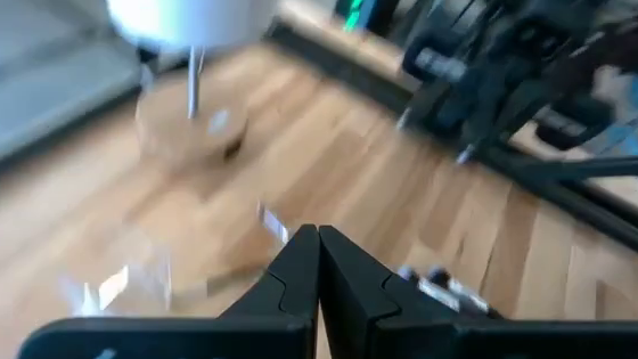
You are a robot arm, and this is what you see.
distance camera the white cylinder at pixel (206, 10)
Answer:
304 mm
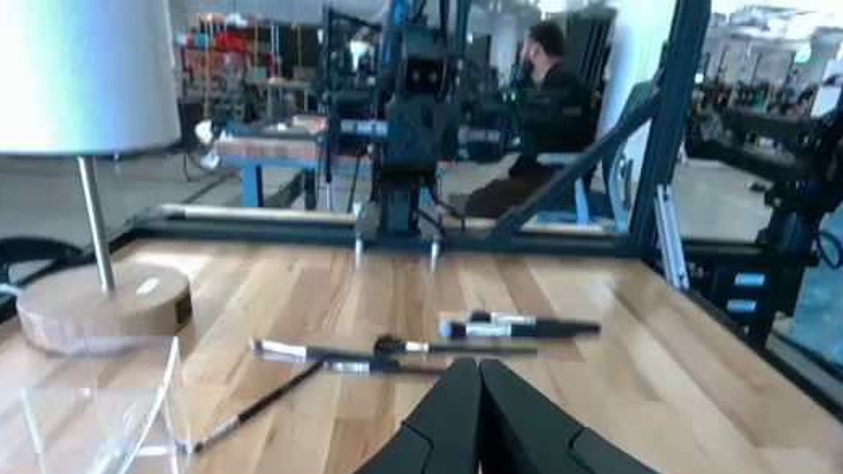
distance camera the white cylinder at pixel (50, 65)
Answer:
362 mm
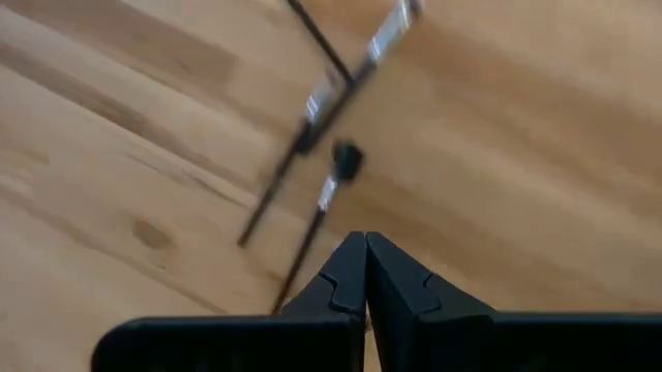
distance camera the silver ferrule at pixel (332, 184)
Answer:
236 mm
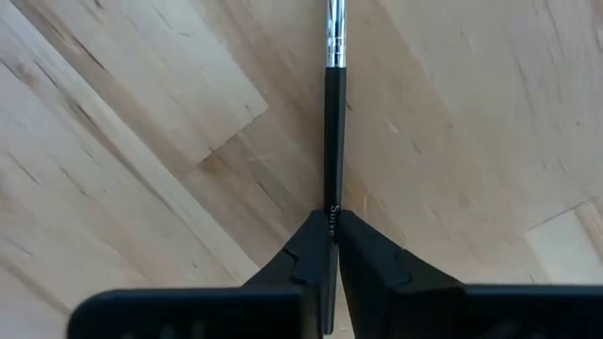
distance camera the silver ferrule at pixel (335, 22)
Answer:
79 mm
